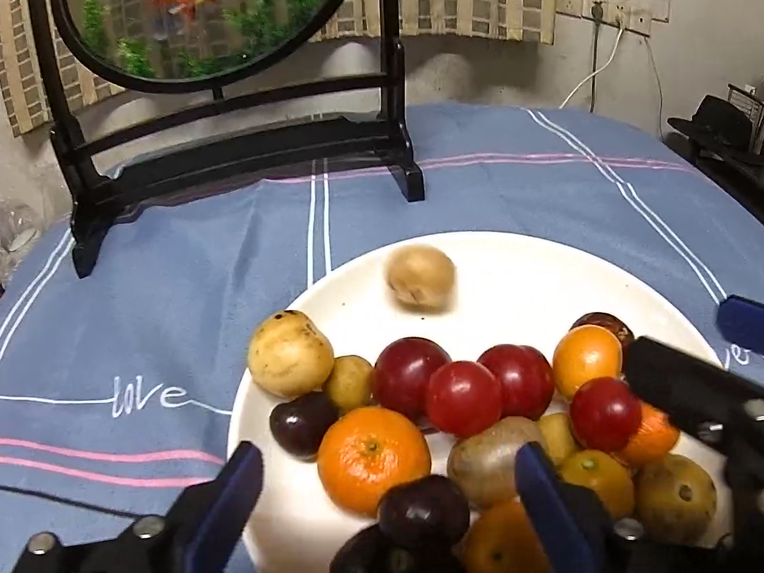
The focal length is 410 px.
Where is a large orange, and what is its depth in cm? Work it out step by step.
Location: (374, 448)
Opposite edges: (326, 492), (413, 423)
Span in pixels = √((413 − 326)² + (492 − 423)²) = 111 px
Real span ≈ 4.3 cm
Depth = focal length × real span / span in pixels = 410 × 4.3 / 111 = 15.9 cm
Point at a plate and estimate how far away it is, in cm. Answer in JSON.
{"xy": [521, 289], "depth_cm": 24.5}
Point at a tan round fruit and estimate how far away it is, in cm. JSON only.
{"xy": [348, 385], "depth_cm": 18.5}
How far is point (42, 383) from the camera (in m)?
0.218
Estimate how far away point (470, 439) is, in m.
0.147
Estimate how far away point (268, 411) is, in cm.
18.1
